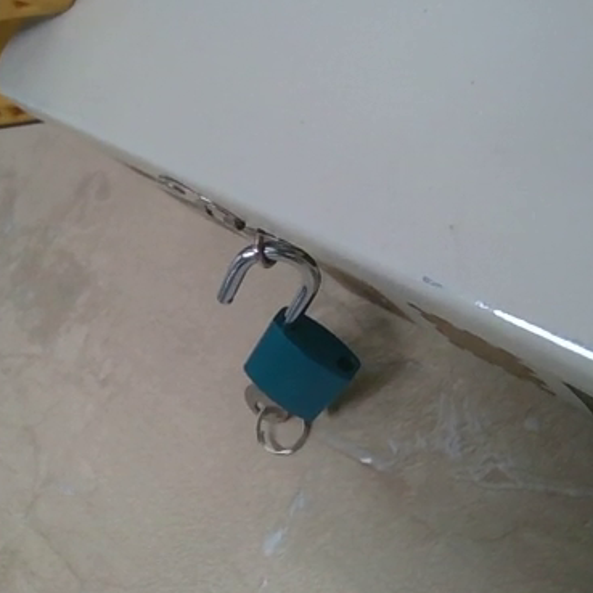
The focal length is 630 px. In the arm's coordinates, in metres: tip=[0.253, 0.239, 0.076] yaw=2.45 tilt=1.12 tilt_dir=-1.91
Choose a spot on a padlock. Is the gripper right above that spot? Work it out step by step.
Padlock: pixel (302, 363)
Where the gripper would land: (455, 556)
Offset right in the picture: about -0.020 m
Offset up in the picture: about 0.040 m
Picture right, in the arm's axes = (cos(yaw), sin(yaw)) = (cos(2.45), sin(2.45)) = (-0.770, 0.638)
Picture up, in the arm's axes = (-sin(yaw), cos(yaw)) = (-0.638, -0.770)
Move = offset right * picture right + offset up * picture up = -0.020 * (-0.770, 0.638) + 0.040 * (-0.638, -0.770) = (-0.010, -0.044) m
Goal = tip + move = (0.253, 0.239) + (-0.010, -0.044) = (0.243, 0.195) m
Length of the move = sqrt((-0.010)^2 + (-0.044)^2) = 0.045 m
Lined up (within 0.02 m)? 0.045 >= 0.02, so no
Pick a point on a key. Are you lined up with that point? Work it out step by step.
Key: pixel (280, 426)
Where the gripper would land: (455, 556)
Offset right in the picture: about -0.048 m
Offset up in the picture: about 0.037 m
Picture right, in the arm's axes = (cos(yaw), sin(yaw)) = (cos(2.45), sin(2.45)) = (-0.770, 0.638)
Picture up, in the arm's axes = (-sin(yaw), cos(yaw)) = (-0.638, -0.770)
Move = offset right * picture right + offset up * picture up = -0.048 * (-0.770, 0.638) + 0.037 * (-0.638, -0.770) = (0.013, -0.059) m
Goal = tip + move = (0.253, 0.239) + (0.013, -0.059) = (0.266, 0.180) m
Length of the move = sqrt(0.013^2 + (-0.059)^2) = 0.060 m
Lined up (within 0.02 m)? 0.060 >= 0.02, so no
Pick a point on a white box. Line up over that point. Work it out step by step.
White box: pixel (445, 106)
Where the gripper would land: (455, 556)
Offset right in the picture: about 0.039 m
Offset up in the picture: about 0.043 m
Picture right, in the arm's axes = (cos(yaw), sin(yaw)) = (cos(2.45), sin(2.45)) = (-0.770, 0.638)
Picture up, in the arm's axes = (-sin(yaw), cos(yaw)) = (-0.638, -0.770)
Move = offset right * picture right + offset up * picture up = 0.039 * (-0.770, 0.638) + 0.043 * (-0.638, -0.770) = (-0.057, -0.008) m
Goal = tip + move = (0.253, 0.239) + (-0.057, -0.008) = (0.196, 0.231) m
Length of the move = sqrt((-0.057)^2 + (-0.008)^2) = 0.058 m
Lined up to begin with (within 0.02 m)? 0.058 >= 0.02, so no
